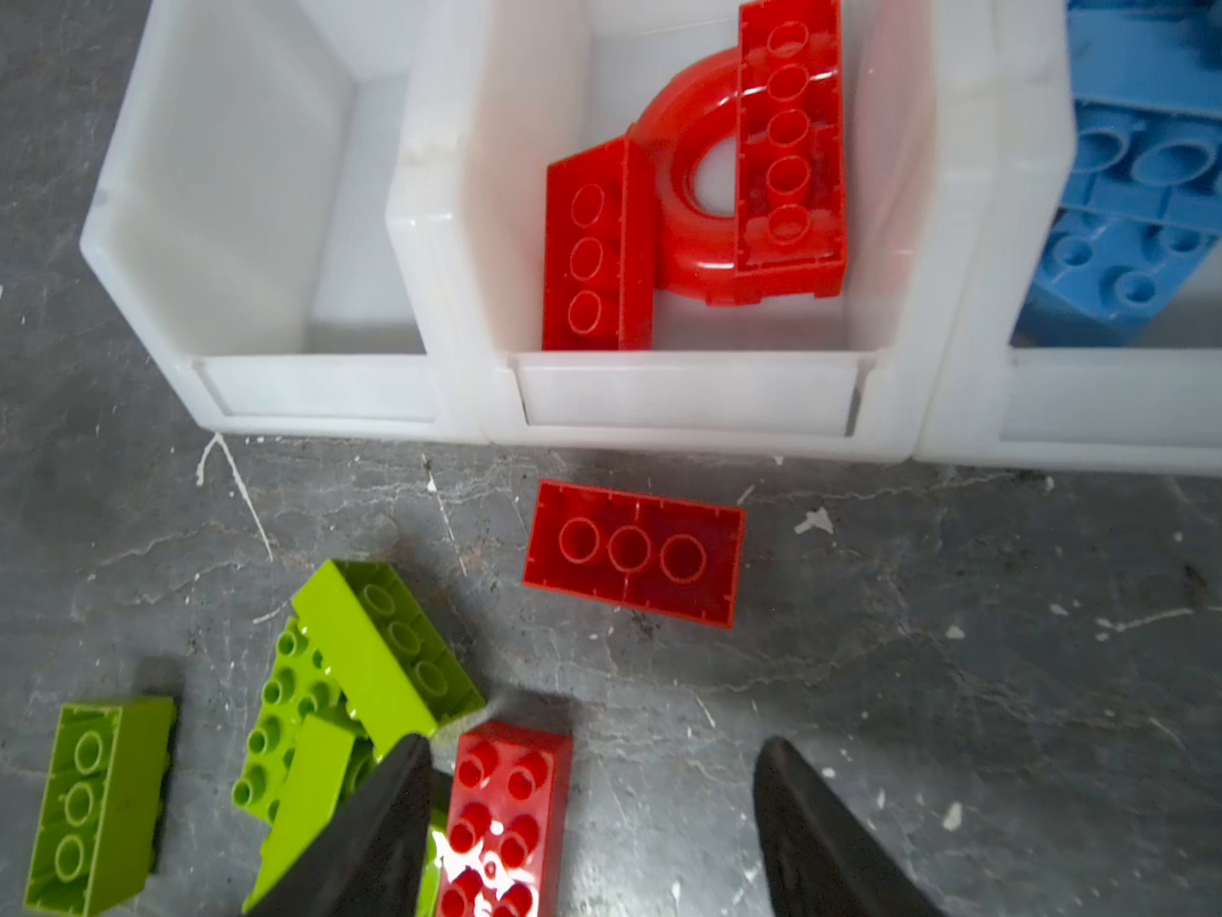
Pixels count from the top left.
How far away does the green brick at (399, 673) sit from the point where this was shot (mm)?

I'd estimate 157mm.

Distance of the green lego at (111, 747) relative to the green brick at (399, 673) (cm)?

approx 13.5cm

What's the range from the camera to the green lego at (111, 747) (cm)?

Roughly 19.5cm from the viewpoint.

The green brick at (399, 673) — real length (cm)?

Around 6.2cm long.

